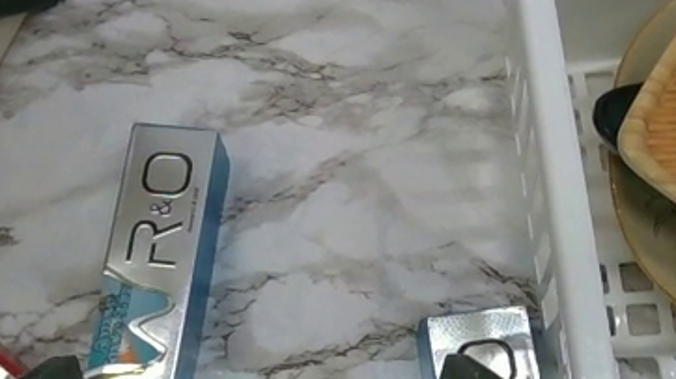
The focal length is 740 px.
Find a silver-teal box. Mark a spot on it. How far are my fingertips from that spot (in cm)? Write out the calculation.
Where the fingertips would meet: at (257, 375), depth ≈ 14.9 cm
Silver-teal box: at (152, 303), depth ≈ 36.0 cm
Forward = object depth - fingertip depth = 36.0 - 14.9 = 21.1 cm
Right of the fingertips ≈ -6.0 cm
Down from the fingertips ≈ -0.7 cm
Total distance = √(forward² + right² + down²) = √(21.1² + (-6.0)² + (-0.7)²) = 21.9 cm
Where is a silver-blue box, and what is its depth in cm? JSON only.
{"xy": [499, 335], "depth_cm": 33.5}
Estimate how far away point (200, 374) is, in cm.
38.8
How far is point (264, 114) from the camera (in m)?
0.424
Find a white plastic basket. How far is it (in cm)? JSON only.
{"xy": [535, 109], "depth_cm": 23.1}
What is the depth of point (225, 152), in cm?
39.5
